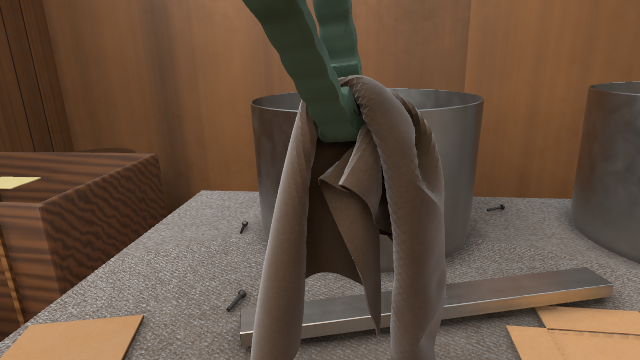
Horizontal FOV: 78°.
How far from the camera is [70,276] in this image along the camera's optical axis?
4.452 feet

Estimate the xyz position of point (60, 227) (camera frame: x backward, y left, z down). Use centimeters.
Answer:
(-131.0, 85.5, 15.6)

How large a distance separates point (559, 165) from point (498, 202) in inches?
50.37

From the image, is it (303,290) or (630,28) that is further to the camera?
(630,28)

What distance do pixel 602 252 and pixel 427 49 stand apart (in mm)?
1485

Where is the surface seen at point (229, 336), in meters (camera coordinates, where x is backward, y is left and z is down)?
(-0.623, 0.142, 0.245)

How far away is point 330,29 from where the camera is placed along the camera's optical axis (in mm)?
246

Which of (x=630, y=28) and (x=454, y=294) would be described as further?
(x=630, y=28)

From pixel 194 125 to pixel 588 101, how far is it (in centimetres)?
201.8

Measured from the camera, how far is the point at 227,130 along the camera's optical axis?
7.766ft

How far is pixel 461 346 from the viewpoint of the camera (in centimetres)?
58.9

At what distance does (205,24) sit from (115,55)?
0.593 meters

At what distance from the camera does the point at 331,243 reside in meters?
0.332

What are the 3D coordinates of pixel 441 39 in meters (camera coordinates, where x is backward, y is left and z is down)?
(-2.052, -0.627, -0.725)

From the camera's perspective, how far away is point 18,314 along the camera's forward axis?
4.452ft

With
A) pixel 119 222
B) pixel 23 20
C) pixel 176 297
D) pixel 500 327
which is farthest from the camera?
pixel 23 20

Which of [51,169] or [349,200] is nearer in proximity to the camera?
[349,200]

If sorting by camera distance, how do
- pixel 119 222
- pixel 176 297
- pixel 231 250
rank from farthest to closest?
pixel 119 222 > pixel 231 250 > pixel 176 297

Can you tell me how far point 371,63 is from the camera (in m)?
2.137

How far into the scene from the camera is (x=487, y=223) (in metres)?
1.010

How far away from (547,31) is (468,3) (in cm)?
41.3

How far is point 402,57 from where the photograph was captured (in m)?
2.105

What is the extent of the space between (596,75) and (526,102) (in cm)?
34.1
